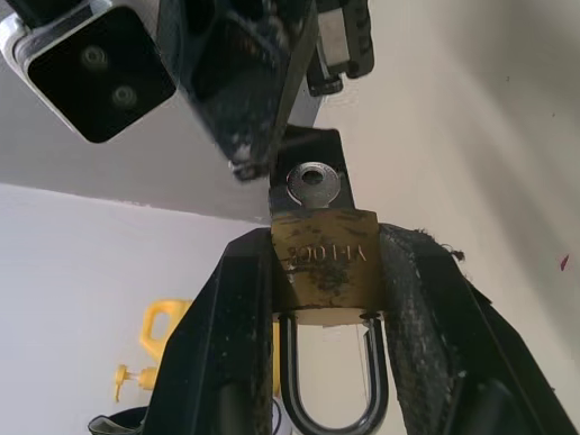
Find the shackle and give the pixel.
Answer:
(328, 399)

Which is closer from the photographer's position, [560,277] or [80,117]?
[80,117]

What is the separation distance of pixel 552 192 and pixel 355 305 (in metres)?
0.179

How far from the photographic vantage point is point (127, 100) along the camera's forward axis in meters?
0.158

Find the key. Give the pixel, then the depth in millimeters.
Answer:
(315, 182), 118 millimeters

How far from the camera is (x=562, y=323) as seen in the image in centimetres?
20.3

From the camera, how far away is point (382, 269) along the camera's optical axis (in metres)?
0.091

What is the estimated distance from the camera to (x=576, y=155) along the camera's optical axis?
8.17 inches

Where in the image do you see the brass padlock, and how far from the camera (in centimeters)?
(324, 268), 9.0 centimeters

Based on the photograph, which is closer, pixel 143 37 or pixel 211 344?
pixel 211 344

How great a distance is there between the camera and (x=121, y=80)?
152 millimetres

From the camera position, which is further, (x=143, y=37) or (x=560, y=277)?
(x=560, y=277)

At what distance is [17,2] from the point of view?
128 mm

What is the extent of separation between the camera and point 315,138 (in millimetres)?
144

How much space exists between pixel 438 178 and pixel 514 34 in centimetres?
11.0

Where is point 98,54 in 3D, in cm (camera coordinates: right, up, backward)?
(-6.2, 5.3, -14.3)

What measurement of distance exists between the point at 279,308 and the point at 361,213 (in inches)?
1.04

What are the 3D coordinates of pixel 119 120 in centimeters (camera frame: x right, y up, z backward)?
(-6.2, 3.5, -16.1)

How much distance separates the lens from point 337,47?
123 millimetres

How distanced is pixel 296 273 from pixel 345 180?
39 millimetres
